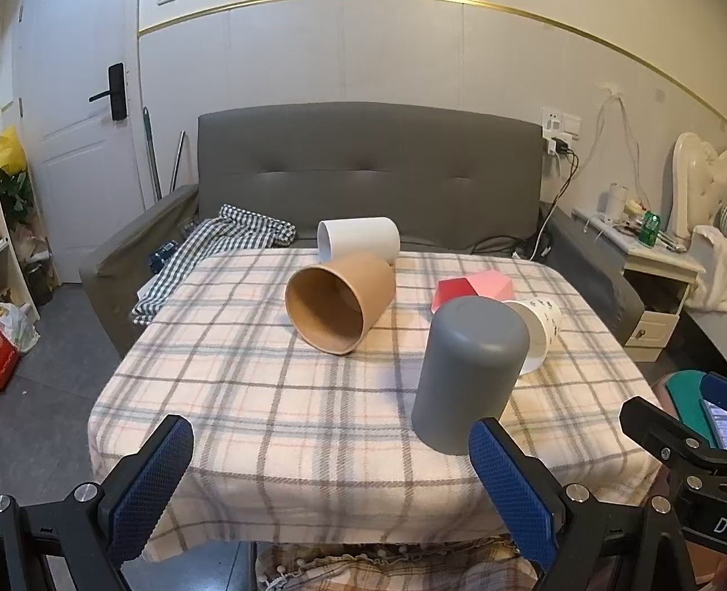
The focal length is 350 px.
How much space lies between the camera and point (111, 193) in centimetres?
120.4

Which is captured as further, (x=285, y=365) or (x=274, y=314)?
(x=274, y=314)

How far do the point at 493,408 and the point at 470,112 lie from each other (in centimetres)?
102.5

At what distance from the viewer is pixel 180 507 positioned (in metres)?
0.222

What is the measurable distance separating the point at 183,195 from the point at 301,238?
0.445 m

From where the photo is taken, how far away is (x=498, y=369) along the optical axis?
0.640 feet

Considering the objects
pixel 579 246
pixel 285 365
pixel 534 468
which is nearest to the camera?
pixel 534 468

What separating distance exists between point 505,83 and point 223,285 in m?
1.116

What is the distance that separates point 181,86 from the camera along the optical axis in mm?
988

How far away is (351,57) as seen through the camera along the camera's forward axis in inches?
37.59

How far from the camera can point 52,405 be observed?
30.98 inches

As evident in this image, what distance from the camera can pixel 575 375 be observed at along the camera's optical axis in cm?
31.3

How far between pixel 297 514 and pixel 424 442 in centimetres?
11.3

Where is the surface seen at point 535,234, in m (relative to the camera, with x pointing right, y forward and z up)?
(0.577, 1.053, 0.210)

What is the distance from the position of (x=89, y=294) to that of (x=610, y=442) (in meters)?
1.034

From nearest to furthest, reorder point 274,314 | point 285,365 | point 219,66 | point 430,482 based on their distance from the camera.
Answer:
1. point 430,482
2. point 285,365
3. point 274,314
4. point 219,66

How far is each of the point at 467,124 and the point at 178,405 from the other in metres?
1.056

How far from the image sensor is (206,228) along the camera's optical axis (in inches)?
36.43

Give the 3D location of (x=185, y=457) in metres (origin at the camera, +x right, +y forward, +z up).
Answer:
(-0.055, 0.090, -0.050)

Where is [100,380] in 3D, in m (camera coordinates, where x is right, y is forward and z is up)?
(-0.901, 0.920, -0.281)

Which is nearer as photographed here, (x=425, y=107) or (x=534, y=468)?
(x=534, y=468)

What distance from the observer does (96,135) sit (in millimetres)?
1057

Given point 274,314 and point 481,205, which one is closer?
point 274,314
